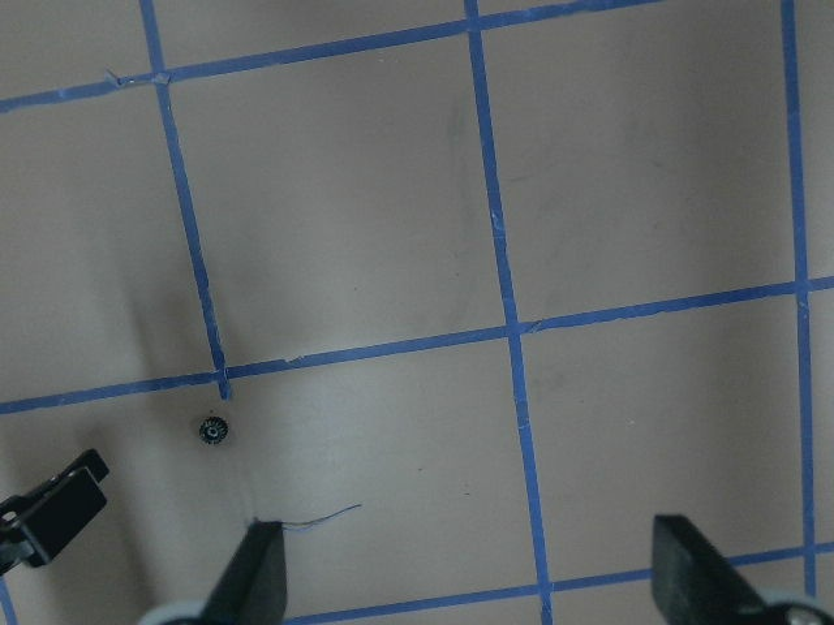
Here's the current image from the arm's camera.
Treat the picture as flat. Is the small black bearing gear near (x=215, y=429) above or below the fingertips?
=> The small black bearing gear near (x=215, y=429) appears above the fingertips in the picture.
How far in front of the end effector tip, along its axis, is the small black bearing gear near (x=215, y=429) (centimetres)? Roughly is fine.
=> Measured along the approach axis, the fingertips are short of the small black bearing gear near (x=215, y=429) by 35cm.
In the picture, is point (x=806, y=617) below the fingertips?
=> Yes.
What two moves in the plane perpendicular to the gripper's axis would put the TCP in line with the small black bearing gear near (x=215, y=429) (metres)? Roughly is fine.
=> The sideways and vertical offset from the gripper's axis to the small black bearing gear near (x=215, y=429) is 0.19m to the left and 0.08m down.
